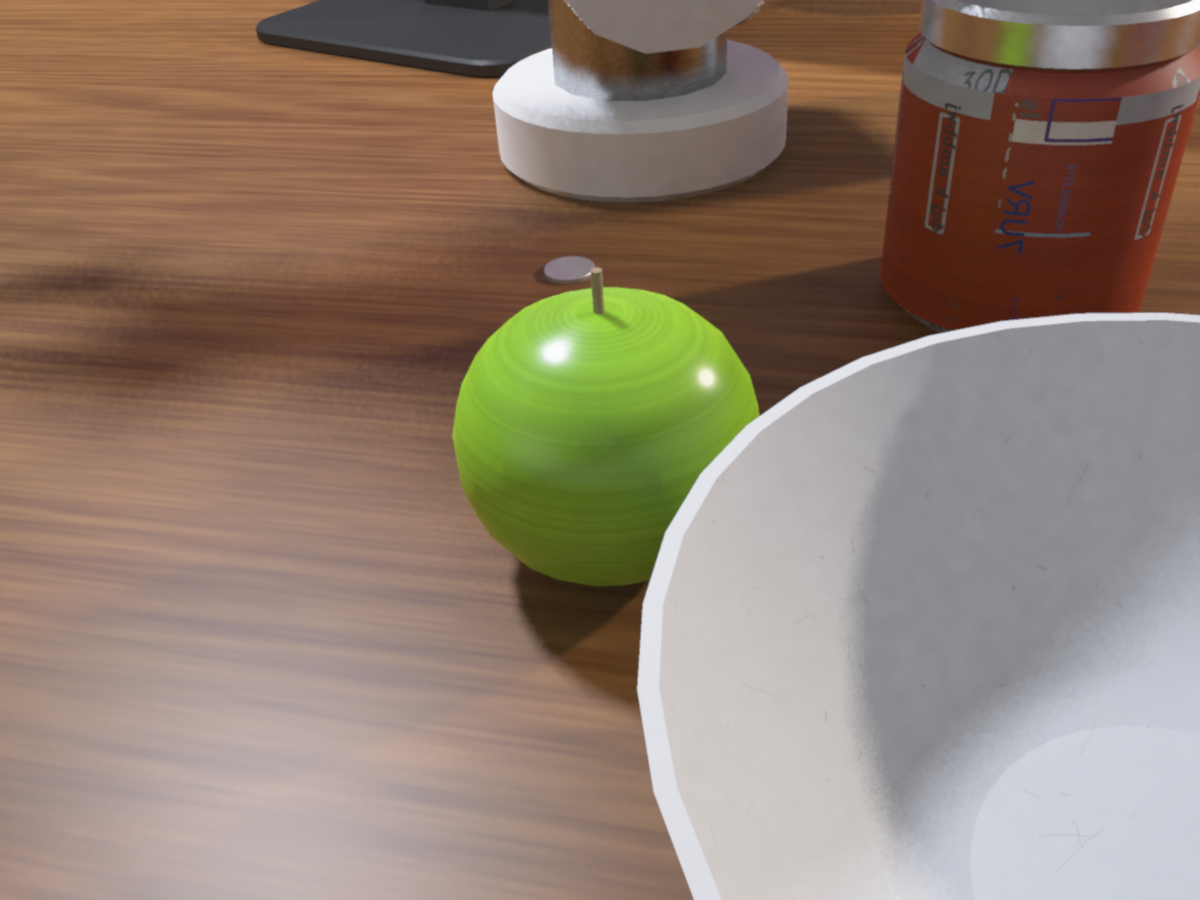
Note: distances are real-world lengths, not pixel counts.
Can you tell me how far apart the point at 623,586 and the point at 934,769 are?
0.09 meters

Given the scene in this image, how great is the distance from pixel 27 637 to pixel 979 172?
0.930 ft

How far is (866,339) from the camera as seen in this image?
1.136 ft

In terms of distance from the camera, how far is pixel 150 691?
0.789ft

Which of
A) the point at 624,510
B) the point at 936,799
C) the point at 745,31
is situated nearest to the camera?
the point at 936,799

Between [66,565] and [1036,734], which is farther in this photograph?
[66,565]

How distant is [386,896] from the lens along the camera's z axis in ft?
0.64

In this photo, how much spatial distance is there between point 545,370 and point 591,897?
10.4cm

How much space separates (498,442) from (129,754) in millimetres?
104

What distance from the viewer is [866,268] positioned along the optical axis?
386 millimetres

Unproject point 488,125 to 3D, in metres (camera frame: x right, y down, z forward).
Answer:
(-0.057, -0.165, 0.535)

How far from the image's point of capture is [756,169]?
1.493 ft

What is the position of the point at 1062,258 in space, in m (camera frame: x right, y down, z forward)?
(0.136, -0.056, 0.310)

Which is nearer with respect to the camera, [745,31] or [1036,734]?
[1036,734]

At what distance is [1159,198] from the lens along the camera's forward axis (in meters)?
0.31

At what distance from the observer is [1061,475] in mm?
227

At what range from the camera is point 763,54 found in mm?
488
